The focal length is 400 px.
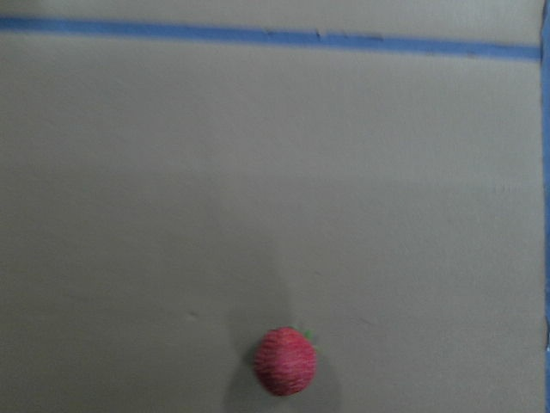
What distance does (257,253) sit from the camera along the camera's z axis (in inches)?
8.63

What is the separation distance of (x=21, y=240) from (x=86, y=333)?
0.062m

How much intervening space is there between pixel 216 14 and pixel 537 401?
0.283 metres

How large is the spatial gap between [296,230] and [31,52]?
0.181m

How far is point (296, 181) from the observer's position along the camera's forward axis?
224 millimetres

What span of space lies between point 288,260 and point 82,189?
0.119 m

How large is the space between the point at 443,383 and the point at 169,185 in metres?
0.185

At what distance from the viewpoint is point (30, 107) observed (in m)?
0.223

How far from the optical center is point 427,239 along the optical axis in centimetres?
22.3

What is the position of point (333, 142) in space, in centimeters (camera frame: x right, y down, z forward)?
(3.3, -3.8, 22.6)

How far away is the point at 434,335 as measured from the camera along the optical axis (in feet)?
0.719

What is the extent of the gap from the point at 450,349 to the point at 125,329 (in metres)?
0.176

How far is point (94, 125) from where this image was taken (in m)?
0.223

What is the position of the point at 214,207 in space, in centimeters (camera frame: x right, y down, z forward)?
(-3.4, -0.1, 22.1)

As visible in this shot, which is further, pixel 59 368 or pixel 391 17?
pixel 391 17

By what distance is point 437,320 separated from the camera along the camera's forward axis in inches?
8.66

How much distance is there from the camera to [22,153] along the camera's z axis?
0.220 meters

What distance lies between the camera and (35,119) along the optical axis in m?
0.222

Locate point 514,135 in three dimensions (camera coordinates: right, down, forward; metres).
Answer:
(0.138, -0.042, 0.231)
